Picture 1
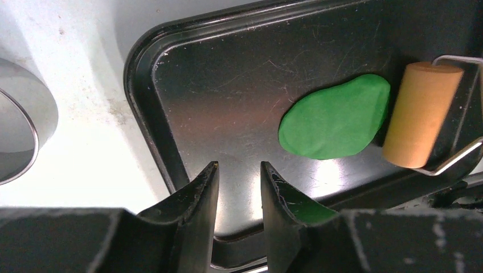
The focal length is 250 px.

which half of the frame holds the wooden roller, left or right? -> Right
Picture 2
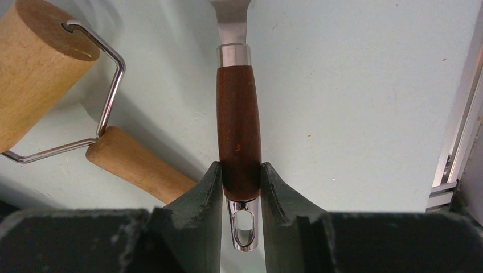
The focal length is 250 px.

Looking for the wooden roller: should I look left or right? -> Left
